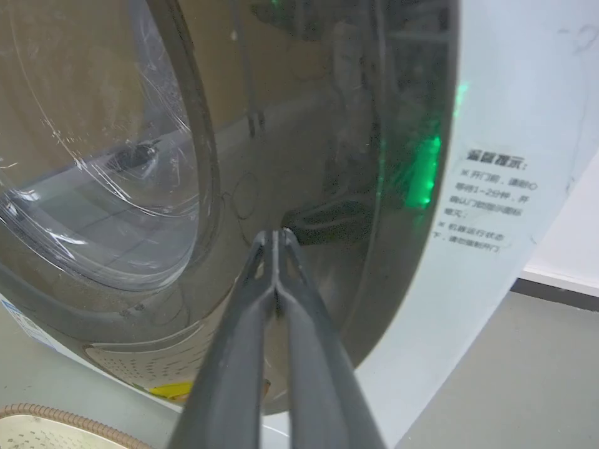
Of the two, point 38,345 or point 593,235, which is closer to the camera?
point 38,345

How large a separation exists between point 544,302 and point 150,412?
87.6cm

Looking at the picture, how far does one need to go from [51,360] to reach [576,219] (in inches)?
41.38

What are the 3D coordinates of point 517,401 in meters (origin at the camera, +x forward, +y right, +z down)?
(0.560, 0.383, 0.312)

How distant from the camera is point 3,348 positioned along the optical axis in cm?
51.5

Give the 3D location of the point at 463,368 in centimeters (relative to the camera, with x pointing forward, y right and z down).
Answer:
(60.0, 30.7, 27.2)

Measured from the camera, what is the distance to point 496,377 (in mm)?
595

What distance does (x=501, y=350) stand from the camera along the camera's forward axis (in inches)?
25.27

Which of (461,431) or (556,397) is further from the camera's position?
(556,397)

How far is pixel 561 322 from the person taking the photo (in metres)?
0.72

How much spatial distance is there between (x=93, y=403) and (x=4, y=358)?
217 mm

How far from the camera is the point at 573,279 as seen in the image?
0.72 m

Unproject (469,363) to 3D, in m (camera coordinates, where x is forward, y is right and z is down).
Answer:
(0.611, 0.324, 0.267)

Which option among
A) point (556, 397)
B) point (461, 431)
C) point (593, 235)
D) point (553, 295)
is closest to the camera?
point (461, 431)

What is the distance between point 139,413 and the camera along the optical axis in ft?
1.52

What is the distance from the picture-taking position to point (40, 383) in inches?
18.70

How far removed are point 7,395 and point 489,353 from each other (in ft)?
2.90

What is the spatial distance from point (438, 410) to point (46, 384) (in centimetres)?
67.1

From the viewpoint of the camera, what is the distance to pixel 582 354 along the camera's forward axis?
0.65 meters

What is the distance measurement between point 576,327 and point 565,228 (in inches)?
9.15

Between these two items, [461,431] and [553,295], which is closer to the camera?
[461,431]

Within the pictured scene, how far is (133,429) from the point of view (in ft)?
1.46

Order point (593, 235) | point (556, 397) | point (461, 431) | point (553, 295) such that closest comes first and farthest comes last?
point (461, 431) < point (556, 397) < point (593, 235) < point (553, 295)
